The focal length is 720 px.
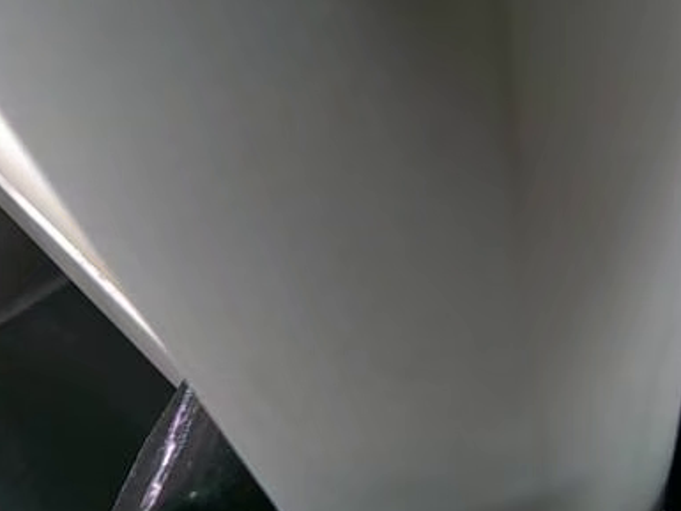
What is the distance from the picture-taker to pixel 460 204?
0.050 meters

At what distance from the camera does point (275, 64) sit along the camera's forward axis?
0.148ft

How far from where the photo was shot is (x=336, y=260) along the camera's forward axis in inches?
2.10

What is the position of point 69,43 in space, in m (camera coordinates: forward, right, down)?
(0.047, -0.017, -0.014)

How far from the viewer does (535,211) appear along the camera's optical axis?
51mm

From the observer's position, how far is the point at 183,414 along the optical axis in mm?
72

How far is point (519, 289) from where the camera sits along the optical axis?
0.179 feet

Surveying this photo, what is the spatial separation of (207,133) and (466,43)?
0.018 meters

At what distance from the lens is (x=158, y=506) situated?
0.064 meters

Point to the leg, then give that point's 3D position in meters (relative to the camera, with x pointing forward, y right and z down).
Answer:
[358, 174], at (0.049, 0.001, -0.006)

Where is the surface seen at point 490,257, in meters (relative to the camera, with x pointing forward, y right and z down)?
(0.053, 0.011, 0.000)

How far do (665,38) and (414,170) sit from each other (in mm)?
20

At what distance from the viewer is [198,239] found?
0.180 feet
